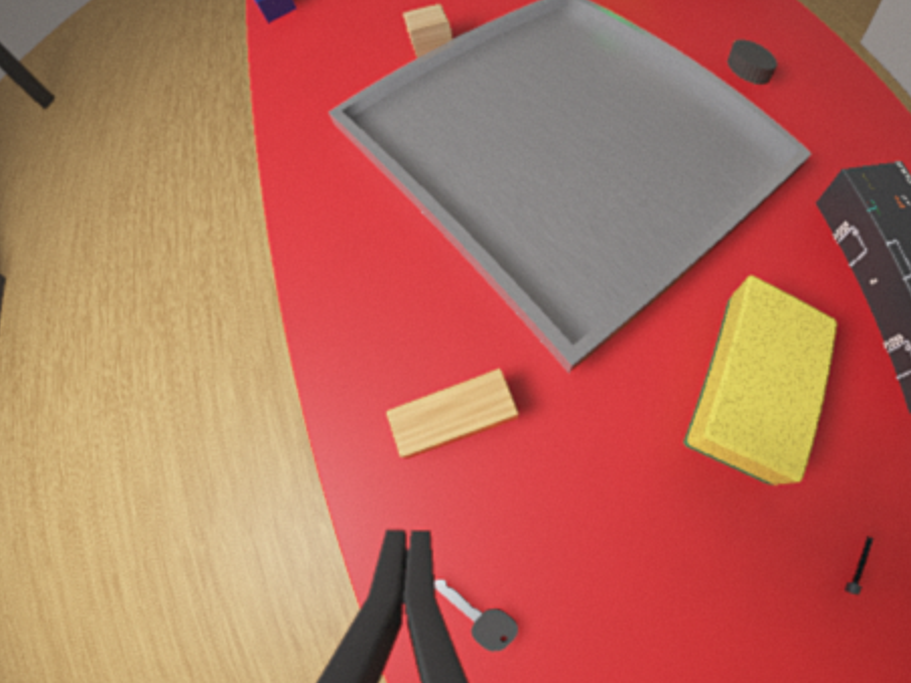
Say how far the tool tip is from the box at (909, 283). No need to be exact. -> The box at (909, 283) is located 12 in from the end effector's fingertips.
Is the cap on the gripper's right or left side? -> Compared with the jaws, the cap is off to the right.
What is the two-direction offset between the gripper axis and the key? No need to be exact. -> Before approaching the key, the arm must first move 1 in to the right and 5 in down.
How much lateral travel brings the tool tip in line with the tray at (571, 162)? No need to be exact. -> The side-to-side move that centers the gripper on the tray is 4 in to the right.
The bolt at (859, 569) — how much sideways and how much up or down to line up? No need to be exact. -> Relative to where the gripper currently aims, the bolt at (859, 569) lies 10 in to the right and 3 in down.
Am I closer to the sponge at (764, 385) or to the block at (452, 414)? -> Checking the sponge at (764, 385) against the block at (452, 414), the one nearer my gripper is the block.
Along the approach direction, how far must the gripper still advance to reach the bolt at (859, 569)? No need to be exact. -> In the gripper's forward direction, the gap from the tips to the bolt at (859, 569) measures 1 in.
